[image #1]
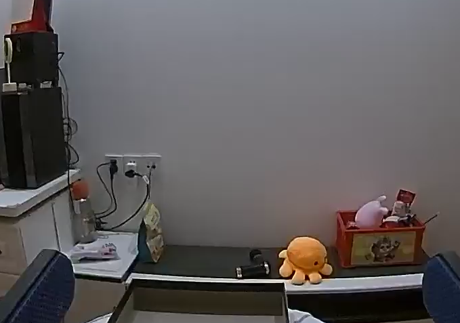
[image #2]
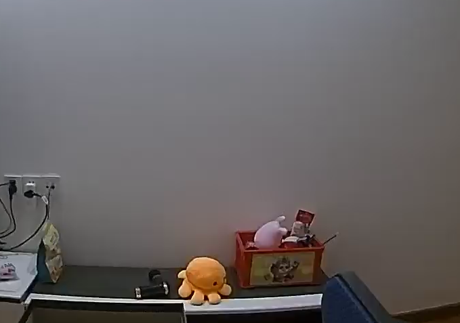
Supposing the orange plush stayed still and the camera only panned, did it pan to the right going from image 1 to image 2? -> yes
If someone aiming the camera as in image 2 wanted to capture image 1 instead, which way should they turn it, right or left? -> left
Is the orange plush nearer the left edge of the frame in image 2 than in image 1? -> yes
